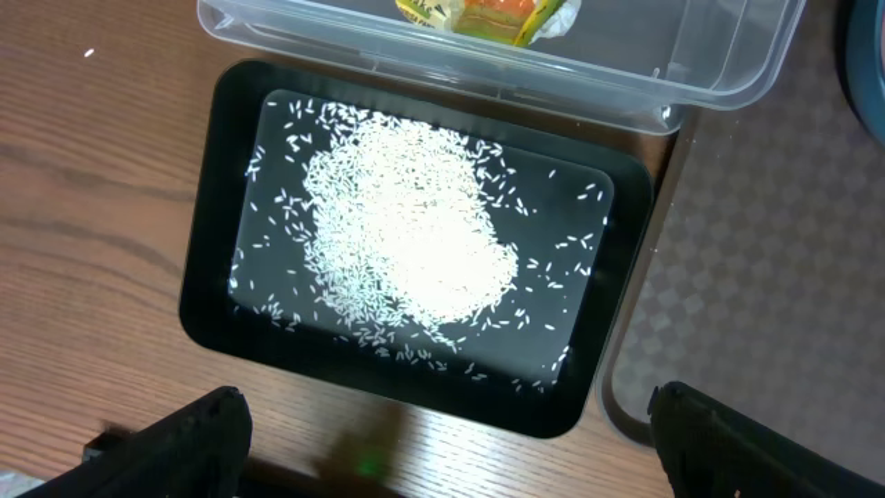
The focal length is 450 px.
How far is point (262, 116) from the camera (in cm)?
30.6
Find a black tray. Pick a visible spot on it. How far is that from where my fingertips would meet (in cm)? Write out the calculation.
Where the fingertips would meet: pixel (441, 408), depth ~ 9.5 cm
Black tray: pixel (533, 410), depth ~ 31.6 cm
Forward = object depth - fingertip depth = 31.6 - 9.5 = 22.1 cm
Right of the fingertips ~ 6.3 cm
Down from the fingertips ~ 7.9 cm
Total distance = sqrt(forward**2 + right**2 + down**2) = sqrt(22.1**2 + 6.3**2 + 7.9**2) = 24.3 cm
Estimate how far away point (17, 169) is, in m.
0.33
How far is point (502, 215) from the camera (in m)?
0.31
